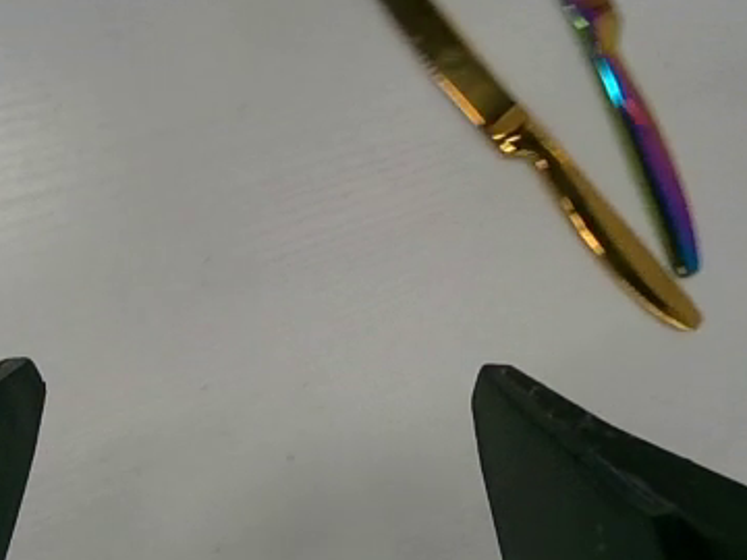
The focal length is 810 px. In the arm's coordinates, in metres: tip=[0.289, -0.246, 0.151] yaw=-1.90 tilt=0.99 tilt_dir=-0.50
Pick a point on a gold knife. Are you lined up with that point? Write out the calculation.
Gold knife: at (503, 121)
Spot straight below the gripper: (177, 369)
Gap right in the picture ≈ 0.119 m
Gap up in the picture ≈ 0.091 m
Picture right, in the arm's axes = (cos(yaw), sin(yaw)) = (cos(-1.90), sin(-1.90)) = (-0.323, -0.946)
Picture up, in the arm's axes = (-sin(yaw), cos(yaw)) = (0.946, -0.323)
Move = gap right * picture right + gap up * picture up = 0.119 * (-0.323, -0.946) + 0.091 * (0.946, -0.323) = (0.048, -0.142) m
Goal = tip + move = (0.289, -0.246) + (0.048, -0.142) = (0.337, -0.388) m
Length of the move = sqrt(0.048^2 + (-0.142)^2) = 0.150 m
Lined up (within 0.02 m)? 0.150 >= 0.02, so no
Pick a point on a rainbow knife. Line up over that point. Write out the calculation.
Rainbow knife: at (588, 5)
Spot straight below the gripper: (177, 369)
Gap right in the picture ≈ 0.155 m
Gap up in the picture ≈ 0.140 m
Picture right, in the arm's axes = (cos(yaw), sin(yaw)) = (cos(-1.90), sin(-1.90)) = (-0.323, -0.946)
Picture up, in the arm's axes = (-sin(yaw), cos(yaw)) = (0.946, -0.323)
Move = gap right * picture right + gap up * picture up = 0.155 * (-0.323, -0.946) + 0.140 * (0.946, -0.323) = (0.082, -0.192) m
Goal = tip + move = (0.289, -0.246) + (0.082, -0.192) = (0.371, -0.438) m
Length of the move = sqrt(0.082^2 + (-0.192)^2) = 0.209 m
Already lined up (within 0.02 m)? 0.209 >= 0.02, so no
